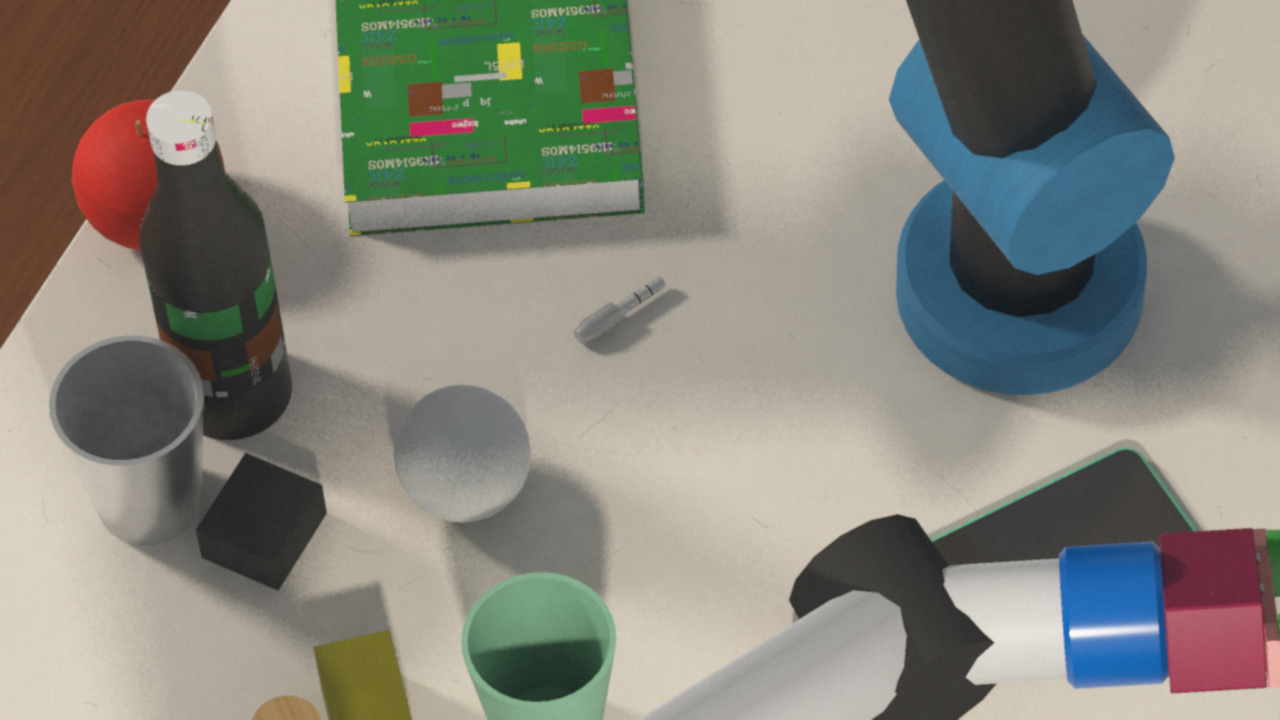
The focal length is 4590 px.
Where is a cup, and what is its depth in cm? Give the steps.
Position in the image: (540, 649)
Edges: (461, 645), (615, 645)
Size in pixels = 615 - 461 = 154 px
Actual size ≈ 7.1 cm
Distance from the camera = focal length × actual size / size in pixels = 4590 × 7.1 / 154 = 211.6 cm
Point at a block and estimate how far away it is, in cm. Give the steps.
Position in the image: (261, 521)
Edges: (231, 570), (292, 472)
Size in pixels = √((292 - 231)² + (570 - 472)²) = 115 px
Actual size ≈ 5.6 cm
Distance from the camera = focal length × actual size / size in pixels = 4590 × 5.6 / 115 = 223.5 cm
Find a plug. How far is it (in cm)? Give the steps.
Position in the image: (614, 313)
Edges: (576, 338), (664, 280)
Size in pixels = √((664 - 576)² + (338 - 280)²) = 105 px
Actual size ≈ 5.6 cm
Distance from the camera = focal length × actual size / size in pixels = 4590 × 5.6 / 105 = 244.8 cm
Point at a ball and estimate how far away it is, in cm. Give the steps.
Position in the image: (462, 453)
Edges: (394, 453), (530, 453)
Size in pixels = 530 - 394 = 136 px
Actual size ≈ 6.5 cm
Distance from the camera = focal length × actual size / size in pixels = 4590 × 6.5 / 136 = 219.4 cm
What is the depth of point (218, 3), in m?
3.525
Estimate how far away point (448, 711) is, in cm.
218.8
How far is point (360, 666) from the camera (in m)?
2.155
